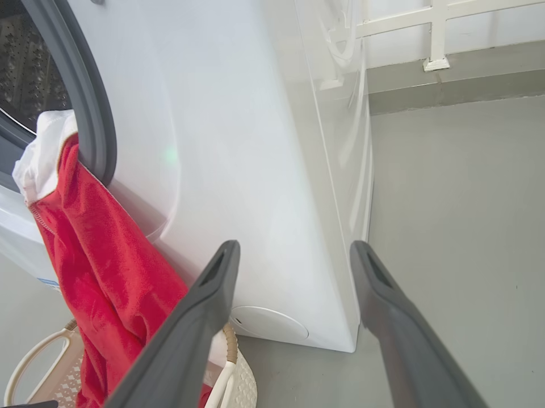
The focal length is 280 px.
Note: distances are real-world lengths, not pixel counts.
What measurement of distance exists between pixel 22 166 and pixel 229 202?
0.250 metres

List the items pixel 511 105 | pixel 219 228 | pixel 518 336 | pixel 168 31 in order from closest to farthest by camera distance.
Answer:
pixel 168 31 → pixel 219 228 → pixel 518 336 → pixel 511 105

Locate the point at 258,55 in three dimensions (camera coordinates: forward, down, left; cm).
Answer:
(14.7, -7.5, 0.7)

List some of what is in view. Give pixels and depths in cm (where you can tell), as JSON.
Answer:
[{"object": "drum", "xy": [8, 63], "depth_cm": 49.6}, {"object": "grey gasket", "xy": [92, 113], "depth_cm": 22.6}, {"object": "small sticker", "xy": [48, 282], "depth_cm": 53.1}, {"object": "darker grey band", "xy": [490, 85]}]

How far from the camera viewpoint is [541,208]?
474 mm

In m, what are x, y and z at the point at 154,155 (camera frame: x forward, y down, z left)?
(0.236, -0.040, 0.097)

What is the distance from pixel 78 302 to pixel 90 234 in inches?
4.40

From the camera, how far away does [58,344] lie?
0.394m

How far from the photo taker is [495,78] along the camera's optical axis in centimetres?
76.3

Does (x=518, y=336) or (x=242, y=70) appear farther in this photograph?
(x=518, y=336)

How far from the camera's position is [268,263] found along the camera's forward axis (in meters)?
0.266

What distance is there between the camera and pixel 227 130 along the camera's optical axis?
0.593ft

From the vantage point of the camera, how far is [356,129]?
1.303 ft

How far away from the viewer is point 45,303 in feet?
2.283

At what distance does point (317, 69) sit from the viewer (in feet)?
0.680

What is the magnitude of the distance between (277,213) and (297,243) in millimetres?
36

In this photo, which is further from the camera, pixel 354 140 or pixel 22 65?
pixel 22 65

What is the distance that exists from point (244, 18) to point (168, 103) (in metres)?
0.077
